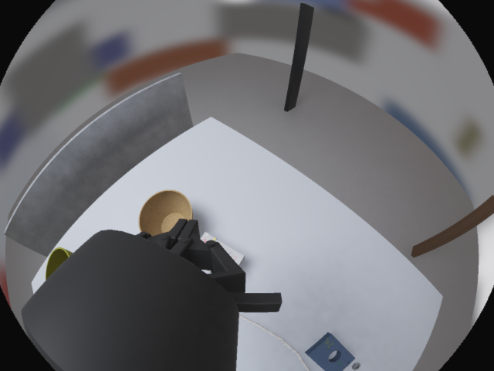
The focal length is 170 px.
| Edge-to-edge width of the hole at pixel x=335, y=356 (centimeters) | 2.6 |
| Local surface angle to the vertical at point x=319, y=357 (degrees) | 90 |
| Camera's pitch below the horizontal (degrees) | 57 |
